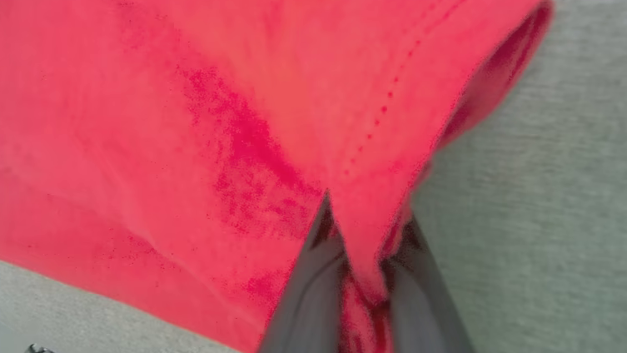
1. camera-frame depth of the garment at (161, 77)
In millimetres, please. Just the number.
140
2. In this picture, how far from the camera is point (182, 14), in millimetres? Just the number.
137
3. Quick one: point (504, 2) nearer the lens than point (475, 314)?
Yes
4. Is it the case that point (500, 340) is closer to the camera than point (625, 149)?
No
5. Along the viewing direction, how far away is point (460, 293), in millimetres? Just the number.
114
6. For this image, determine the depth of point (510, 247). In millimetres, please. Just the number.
106
